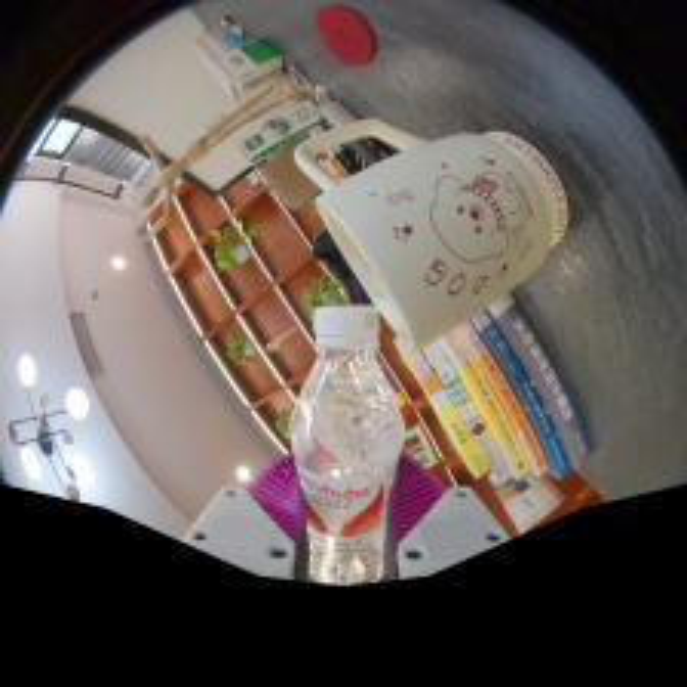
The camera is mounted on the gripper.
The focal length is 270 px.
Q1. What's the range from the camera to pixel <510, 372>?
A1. 8.1 inches

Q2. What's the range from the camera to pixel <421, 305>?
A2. 3.5 inches

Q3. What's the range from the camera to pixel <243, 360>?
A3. 91.6 inches

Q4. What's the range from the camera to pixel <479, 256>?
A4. 3.3 inches

